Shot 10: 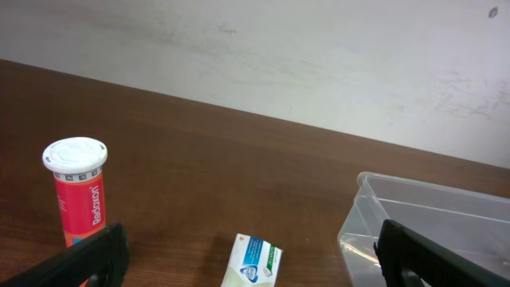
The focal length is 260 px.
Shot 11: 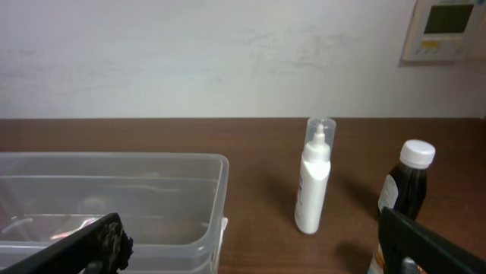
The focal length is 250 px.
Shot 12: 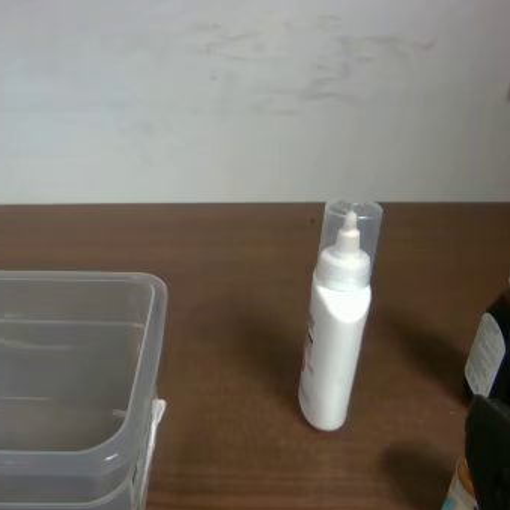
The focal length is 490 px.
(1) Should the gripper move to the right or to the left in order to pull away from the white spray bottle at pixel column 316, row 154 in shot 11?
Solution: left
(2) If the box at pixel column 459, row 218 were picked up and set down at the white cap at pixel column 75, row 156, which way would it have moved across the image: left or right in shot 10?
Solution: left
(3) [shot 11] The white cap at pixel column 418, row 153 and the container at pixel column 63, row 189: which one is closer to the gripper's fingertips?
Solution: white cap
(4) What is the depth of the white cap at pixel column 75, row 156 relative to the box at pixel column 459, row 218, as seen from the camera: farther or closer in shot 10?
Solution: closer
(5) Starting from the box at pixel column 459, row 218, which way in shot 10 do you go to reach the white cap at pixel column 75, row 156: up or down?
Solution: up
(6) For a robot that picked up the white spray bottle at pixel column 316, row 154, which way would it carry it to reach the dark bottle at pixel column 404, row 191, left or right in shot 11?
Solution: right
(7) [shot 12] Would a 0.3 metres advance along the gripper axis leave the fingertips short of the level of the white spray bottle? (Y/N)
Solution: N
